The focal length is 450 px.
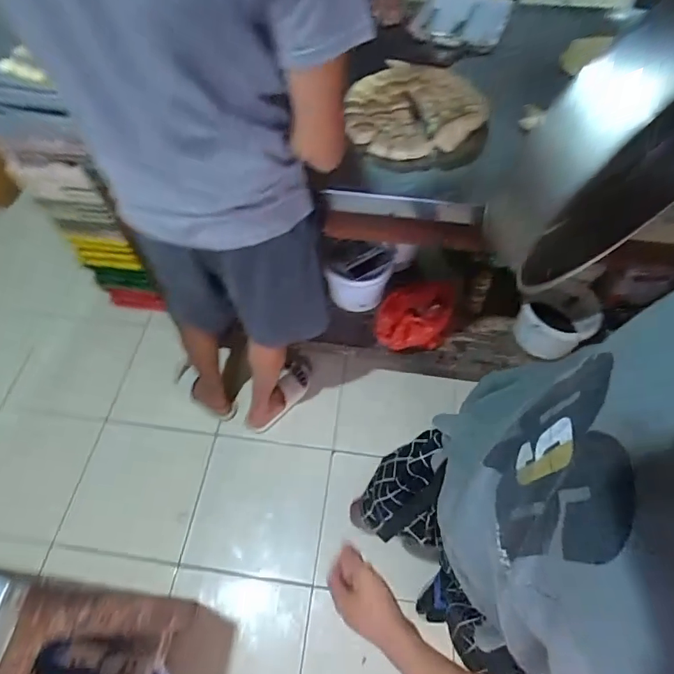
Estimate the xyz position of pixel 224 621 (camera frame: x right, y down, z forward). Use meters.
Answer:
(-0.311, 0.787, 1.247)

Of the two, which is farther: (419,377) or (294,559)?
(419,377)

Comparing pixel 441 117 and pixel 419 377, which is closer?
pixel 441 117

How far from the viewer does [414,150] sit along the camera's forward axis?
97.9 cm

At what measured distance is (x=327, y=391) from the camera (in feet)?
5.420

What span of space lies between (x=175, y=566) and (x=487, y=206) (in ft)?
4.260

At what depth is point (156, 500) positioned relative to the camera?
1.433 meters

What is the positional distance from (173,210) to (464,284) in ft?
3.082

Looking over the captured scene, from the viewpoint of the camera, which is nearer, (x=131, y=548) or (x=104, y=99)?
(x=104, y=99)

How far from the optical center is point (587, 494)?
0.252 metres

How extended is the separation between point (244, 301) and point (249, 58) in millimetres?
576

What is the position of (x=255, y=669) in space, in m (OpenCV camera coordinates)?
(-0.215, 0.880, 1.194)

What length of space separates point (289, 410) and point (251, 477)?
0.257 metres

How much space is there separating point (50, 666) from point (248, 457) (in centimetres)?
69.3

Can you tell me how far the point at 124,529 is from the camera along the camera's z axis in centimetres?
137.1

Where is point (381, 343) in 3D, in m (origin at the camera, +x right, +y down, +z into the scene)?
(0.140, 0.019, 1.428)

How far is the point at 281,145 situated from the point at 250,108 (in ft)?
0.271

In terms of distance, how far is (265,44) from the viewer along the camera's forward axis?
529 millimetres

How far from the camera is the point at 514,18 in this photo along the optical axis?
120.4 centimetres

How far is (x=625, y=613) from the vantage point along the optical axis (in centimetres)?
20.9

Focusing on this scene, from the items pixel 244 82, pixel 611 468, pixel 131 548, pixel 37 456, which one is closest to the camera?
pixel 611 468

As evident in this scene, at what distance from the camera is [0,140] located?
1.139m

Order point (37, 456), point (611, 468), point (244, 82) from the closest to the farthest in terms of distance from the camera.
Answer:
point (611, 468), point (244, 82), point (37, 456)
